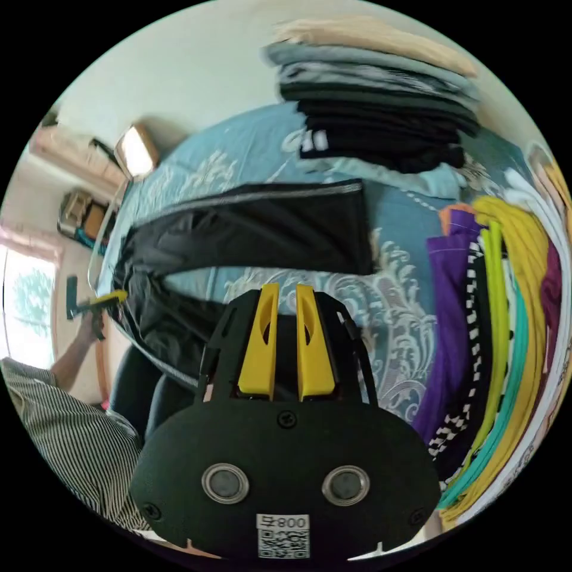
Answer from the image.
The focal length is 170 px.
Estimate depth: the spot at x=345, y=153.
=> It's 9.7 in away.
The spot at x=194, y=270 is it farther from camera than the spot at x=372, y=246? (yes/no)
=> Yes.
I need the actual distance from the spot at x=372, y=246 to the spot at x=252, y=177, not the on-screen one.
=> Looks like 13.7 in.
30 in: is the spot at x=145, y=322 farther than that from the camera? (yes/no)
=> No.
How far from the camera would you say the spot at x=180, y=232 is?
=> It's about 16.5 in away.
how far away is the spot at x=251, y=160 from the camera in this shot
=> I'd estimate 15.5 in.
What distance separates the spot at x=252, y=177 from the camera?
=> Its depth is about 14.9 in.
